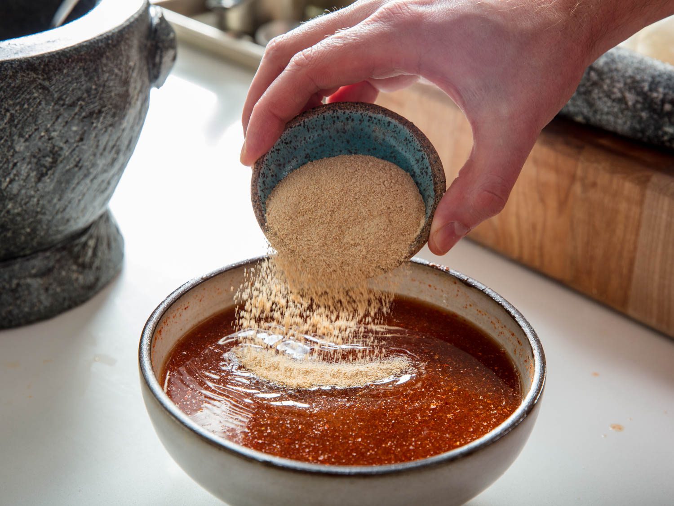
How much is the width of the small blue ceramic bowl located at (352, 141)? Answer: 3.1 inches.
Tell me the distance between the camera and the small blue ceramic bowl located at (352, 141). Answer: 19.9 inches.
